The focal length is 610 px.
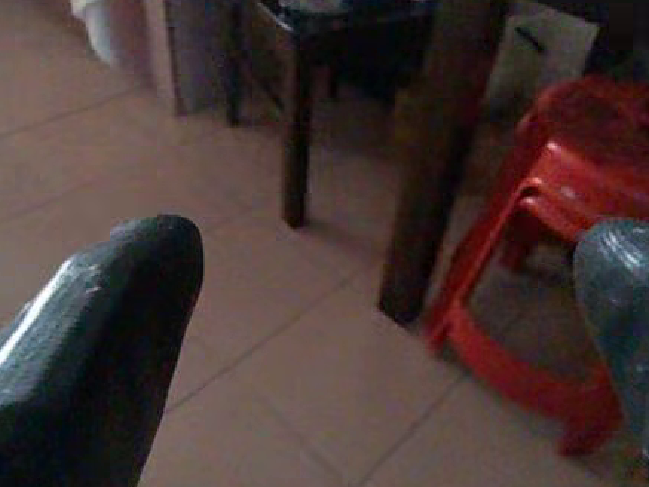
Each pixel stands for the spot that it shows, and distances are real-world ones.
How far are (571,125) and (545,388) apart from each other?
14.68 inches

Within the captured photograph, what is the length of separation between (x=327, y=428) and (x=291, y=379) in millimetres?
94

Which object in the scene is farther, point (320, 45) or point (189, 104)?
point (189, 104)

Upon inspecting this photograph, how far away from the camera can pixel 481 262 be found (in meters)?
0.850

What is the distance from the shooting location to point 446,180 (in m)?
0.828

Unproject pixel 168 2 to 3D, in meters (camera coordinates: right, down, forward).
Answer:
(-0.313, -0.486, 1.203)

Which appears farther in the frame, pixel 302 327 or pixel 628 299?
pixel 302 327

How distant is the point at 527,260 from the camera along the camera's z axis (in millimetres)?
1151

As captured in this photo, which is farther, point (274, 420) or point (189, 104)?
point (189, 104)

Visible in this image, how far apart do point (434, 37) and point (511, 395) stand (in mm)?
524

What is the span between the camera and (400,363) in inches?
38.69

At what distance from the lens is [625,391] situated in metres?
0.084

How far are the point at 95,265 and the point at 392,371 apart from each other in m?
0.926

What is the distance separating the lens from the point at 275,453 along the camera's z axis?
87.5cm

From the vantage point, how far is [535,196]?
2.424ft

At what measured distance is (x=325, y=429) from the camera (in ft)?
2.957

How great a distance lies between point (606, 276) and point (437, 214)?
78.9 centimetres

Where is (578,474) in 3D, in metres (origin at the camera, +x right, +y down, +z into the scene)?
(0.372, 0.338, 0.878)

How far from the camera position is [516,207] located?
2.505 ft

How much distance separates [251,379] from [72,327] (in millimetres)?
902

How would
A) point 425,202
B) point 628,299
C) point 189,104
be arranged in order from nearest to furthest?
point 628,299
point 425,202
point 189,104

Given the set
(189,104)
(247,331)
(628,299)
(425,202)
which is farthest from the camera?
(189,104)

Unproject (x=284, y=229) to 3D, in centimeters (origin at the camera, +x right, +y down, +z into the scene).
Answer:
(-7.6, -2.8, 116.5)
